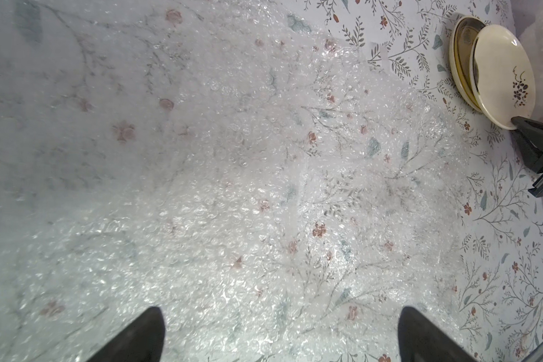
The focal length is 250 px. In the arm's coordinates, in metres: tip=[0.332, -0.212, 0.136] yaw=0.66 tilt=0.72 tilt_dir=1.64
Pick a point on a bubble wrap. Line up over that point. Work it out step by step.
Bubble wrap: at (263, 215)
Spot straight below the gripper: (218, 260)
Error right in the image ≈ 0.040 m
Error up in the image ≈ 0.035 m
Image right, in the arm's axes = (cos(yaw), sin(yaw)) = (cos(0.66), sin(0.66)) = (0.790, 0.613)
Image up, in the arm's axes = (-sin(yaw), cos(yaw)) = (-0.613, 0.790)
Move = error right · image right + error up · image up = 0.040 · (0.790, 0.613) + 0.035 · (-0.613, 0.790) = (0.010, 0.052) m
Goal = tip + move = (0.332, -0.212) + (0.010, 0.052) = (0.342, -0.160) m
Distance to move = √(0.010² + 0.052²) = 0.053 m
Lined up to begin with (within 0.02 m)? 0.053 ≥ 0.02, so no
